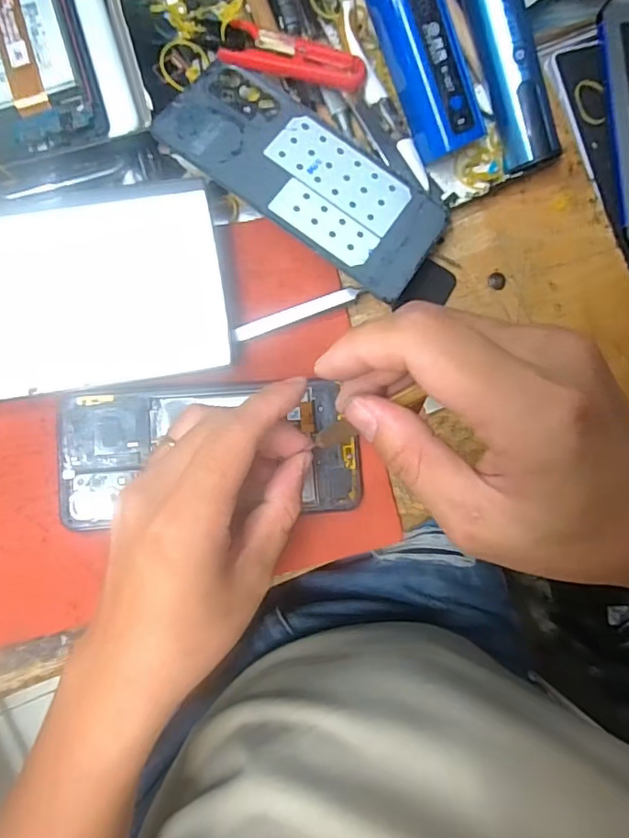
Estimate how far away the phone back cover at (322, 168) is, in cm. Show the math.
Edge pixels: (182, 91), (453, 286)
Actual size parallel to the image plane ≈ 18.6 cm
Size in the image = √((453 − 182)² + (286 − 91)²) = 334 px
Focal length ≈ 550 px
Distance from the camera = focal length × actual size ÷ size in the image = 550 × 18.6 ÷ 334 = 30.6 cm
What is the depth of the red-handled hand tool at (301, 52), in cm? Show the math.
Edge pixels: (219, 48), (360, 89)
Actual size parallel to the image plane ≈ 8.2 cm
Size in the image = √((360 − 219)² + (89 − 48)²) = 147 px
Distance from the camera = focal length × actual size ÷ size in the image = 550 × 8.2 ÷ 147 = 30.7 cm
